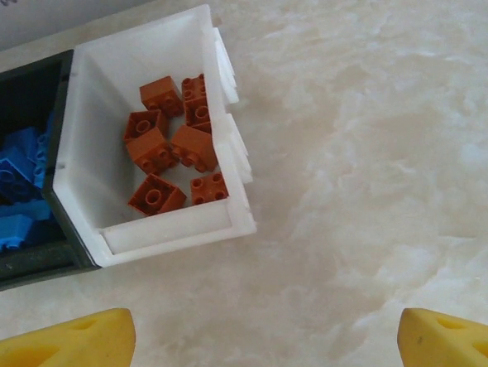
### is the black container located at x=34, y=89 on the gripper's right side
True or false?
False.

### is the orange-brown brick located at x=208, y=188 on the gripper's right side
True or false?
False.

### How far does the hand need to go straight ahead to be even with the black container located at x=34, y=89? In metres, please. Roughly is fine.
0.24 metres.

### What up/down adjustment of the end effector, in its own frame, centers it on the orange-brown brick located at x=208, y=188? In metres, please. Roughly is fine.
Down 0.03 metres.

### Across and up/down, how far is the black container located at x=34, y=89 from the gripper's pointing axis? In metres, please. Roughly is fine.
Left 0.21 metres, then up 0.04 metres.

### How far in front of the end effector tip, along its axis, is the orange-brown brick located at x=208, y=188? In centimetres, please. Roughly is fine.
16 centimetres.

